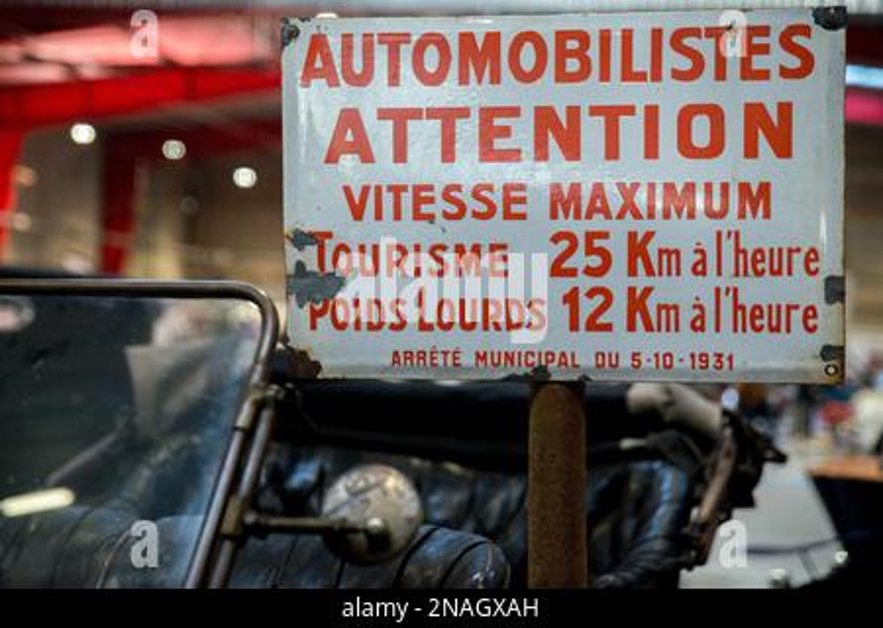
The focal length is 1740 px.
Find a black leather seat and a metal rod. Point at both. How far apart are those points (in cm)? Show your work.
Black leather seat: pixel (501, 507), depth ~ 349.9 cm
Metal rod: pixel (558, 487), depth ~ 221.9 cm
Gap across the image ~ 17.0 cm
Depth gap = 349.9 - 221.9 = 128.0 cm
Total distance = sqrt(gap across the image**2 + depth gap**2) = sqrt(17.0**2 + 128.0**2) = 129.1 cm
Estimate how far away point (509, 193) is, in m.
2.12
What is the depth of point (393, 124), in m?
2.13
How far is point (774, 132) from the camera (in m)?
2.09
